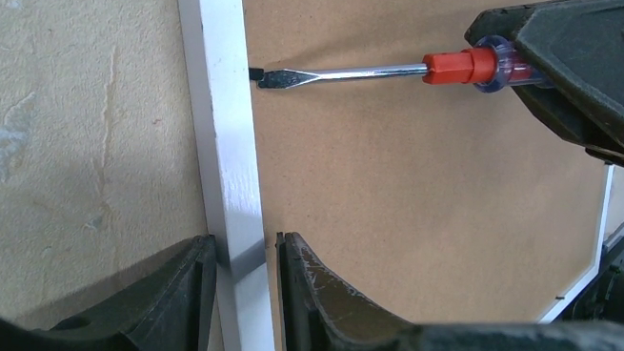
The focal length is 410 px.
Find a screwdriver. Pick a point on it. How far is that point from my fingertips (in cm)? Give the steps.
Where the fingertips would meet: at (247, 242), depth ≈ 14.8 cm
Screwdriver: at (489, 66), depth ≈ 14.4 cm
Ahead = object depth - fingertip depth = 14.4 - 14.8 = -0.4 cm
Right of the fingertips ≈ 8.6 cm
Down from the fingertips ≈ -6.3 cm
Total distance = sqrt(ahead^2 + right^2 + down^2) = sqrt((-0.4)^2 + 8.6^2 + (-6.3)^2) = 10.7 cm
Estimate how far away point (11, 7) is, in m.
0.105
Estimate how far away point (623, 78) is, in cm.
13.8
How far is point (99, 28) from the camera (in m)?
0.118
